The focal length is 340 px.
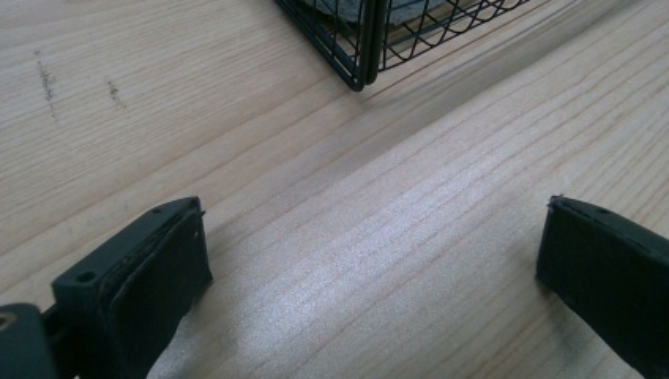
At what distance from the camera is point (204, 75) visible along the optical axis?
0.130 metres

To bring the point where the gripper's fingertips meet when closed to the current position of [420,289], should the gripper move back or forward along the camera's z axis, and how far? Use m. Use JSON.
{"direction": "back", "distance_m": 0.020}

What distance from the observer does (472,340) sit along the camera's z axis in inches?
3.47

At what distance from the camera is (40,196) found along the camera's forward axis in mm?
107

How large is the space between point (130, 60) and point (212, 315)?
0.106 metres

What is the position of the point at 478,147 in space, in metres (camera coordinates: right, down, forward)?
(0.048, -0.014, 0.115)

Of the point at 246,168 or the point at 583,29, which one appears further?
the point at 583,29

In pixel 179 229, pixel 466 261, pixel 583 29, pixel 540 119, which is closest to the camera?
pixel 179 229

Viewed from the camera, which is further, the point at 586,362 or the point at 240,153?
the point at 240,153

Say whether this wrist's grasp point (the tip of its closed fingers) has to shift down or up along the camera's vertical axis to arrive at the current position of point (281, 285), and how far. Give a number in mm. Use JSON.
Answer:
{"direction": "down", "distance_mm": 19}

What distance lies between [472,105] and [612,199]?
53 millimetres

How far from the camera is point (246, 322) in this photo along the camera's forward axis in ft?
0.297

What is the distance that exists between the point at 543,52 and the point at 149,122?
15.2cm

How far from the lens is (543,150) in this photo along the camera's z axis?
114 millimetres

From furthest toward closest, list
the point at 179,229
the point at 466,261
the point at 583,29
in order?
the point at 583,29, the point at 466,261, the point at 179,229

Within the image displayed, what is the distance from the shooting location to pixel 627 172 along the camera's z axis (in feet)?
0.360

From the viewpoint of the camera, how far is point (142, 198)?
107mm

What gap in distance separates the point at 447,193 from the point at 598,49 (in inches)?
3.68

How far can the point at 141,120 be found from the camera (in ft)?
0.395

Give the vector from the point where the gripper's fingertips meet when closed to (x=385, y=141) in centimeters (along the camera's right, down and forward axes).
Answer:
(0.8, -2.4, 0.3)

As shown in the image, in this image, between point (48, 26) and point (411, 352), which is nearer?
point (411, 352)

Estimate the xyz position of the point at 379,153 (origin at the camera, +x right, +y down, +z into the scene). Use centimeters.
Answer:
(1.5, -1.2, 11.4)

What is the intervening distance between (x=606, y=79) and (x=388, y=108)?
0.275 ft

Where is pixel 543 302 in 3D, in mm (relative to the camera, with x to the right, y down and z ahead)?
(57, 30, 92)

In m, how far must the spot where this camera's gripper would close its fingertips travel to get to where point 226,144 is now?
0.052

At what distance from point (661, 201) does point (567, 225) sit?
5.8 centimetres

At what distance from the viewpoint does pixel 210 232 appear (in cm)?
10.2
